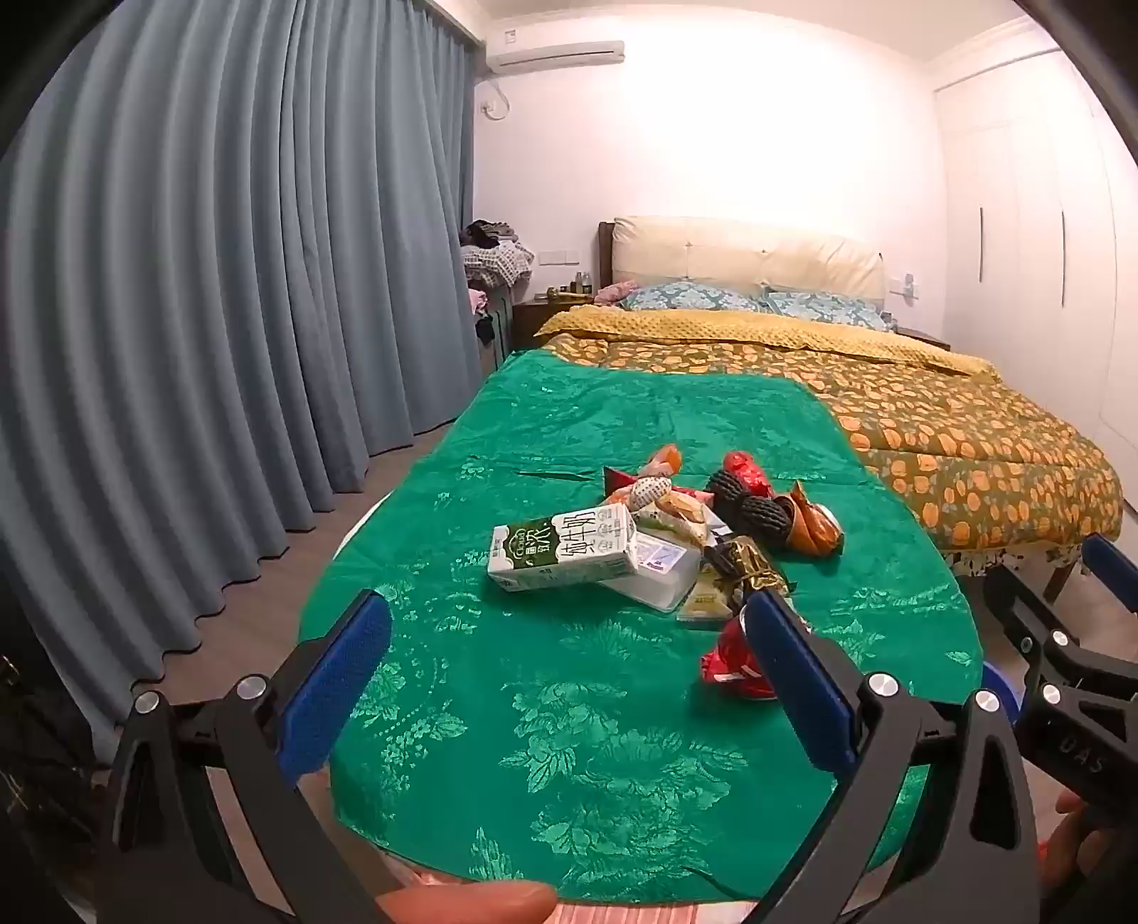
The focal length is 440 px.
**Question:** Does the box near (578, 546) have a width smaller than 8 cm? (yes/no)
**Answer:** Yes.

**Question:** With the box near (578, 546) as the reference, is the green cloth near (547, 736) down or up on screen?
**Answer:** Down.

